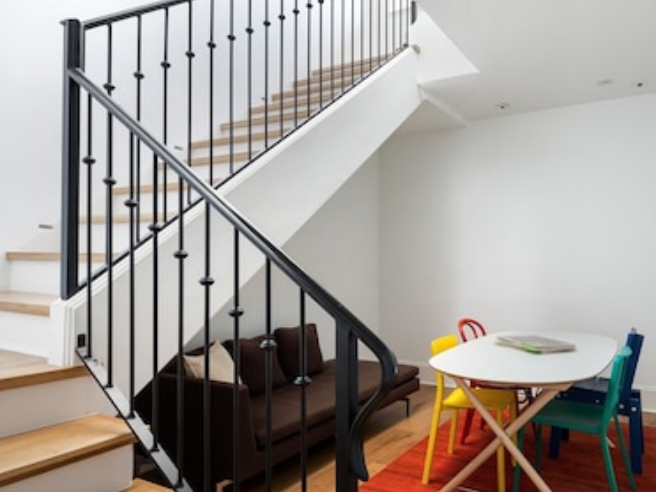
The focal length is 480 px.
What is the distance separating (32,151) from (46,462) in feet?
6.94

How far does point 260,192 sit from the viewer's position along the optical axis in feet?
8.31

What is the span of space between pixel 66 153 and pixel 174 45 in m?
2.06

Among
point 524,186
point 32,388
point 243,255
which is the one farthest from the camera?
point 524,186

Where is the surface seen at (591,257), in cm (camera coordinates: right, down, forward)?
(241, 10, 400)

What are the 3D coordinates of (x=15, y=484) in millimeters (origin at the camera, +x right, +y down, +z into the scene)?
(-807, 636, 1391)

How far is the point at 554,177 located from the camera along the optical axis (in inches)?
168

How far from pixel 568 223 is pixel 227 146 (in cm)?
301

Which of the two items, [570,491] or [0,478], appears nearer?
[0,478]

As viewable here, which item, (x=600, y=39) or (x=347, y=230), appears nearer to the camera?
(x=600, y=39)

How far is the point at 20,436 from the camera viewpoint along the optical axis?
1654mm

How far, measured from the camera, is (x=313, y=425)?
296cm

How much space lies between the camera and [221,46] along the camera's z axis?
409 cm

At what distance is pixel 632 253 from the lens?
3800mm

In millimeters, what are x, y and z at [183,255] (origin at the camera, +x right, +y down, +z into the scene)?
(-398, 34, 1469)

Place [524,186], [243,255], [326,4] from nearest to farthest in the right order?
[243,255]
[524,186]
[326,4]

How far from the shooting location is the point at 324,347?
4.83 m

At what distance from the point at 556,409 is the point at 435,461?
0.89 meters

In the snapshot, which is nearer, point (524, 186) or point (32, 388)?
point (32, 388)

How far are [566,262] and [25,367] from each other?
3998 mm

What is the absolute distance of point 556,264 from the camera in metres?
4.20

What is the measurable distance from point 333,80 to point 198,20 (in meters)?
1.09

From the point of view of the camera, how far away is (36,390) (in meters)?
1.71
